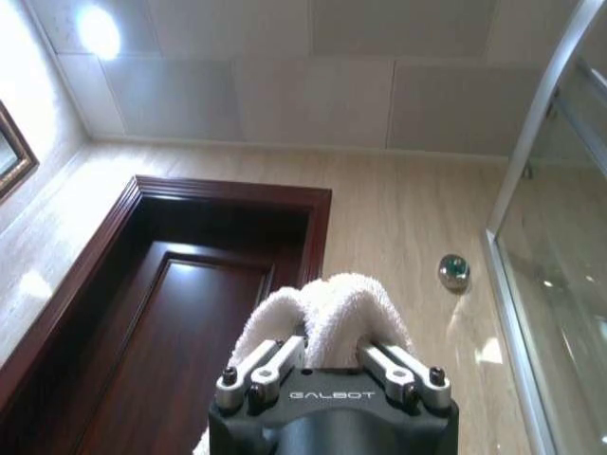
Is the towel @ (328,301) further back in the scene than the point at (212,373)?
no
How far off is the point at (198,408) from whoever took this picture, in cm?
It's about 86.4 cm away.
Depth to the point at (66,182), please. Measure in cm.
Roughly 133.4 cm.
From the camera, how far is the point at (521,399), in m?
About 0.714 m.
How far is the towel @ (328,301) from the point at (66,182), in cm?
My estimate is 156.9 cm.
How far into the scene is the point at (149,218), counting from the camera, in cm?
The camera is 125.0 cm from the point at (149,218).
